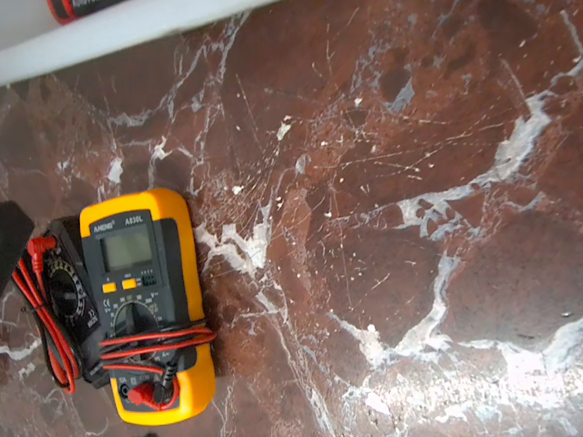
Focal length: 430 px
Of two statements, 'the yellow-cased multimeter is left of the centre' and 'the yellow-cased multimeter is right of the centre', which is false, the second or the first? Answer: The second
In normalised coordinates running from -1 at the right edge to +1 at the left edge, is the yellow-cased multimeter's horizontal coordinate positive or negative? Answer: Positive
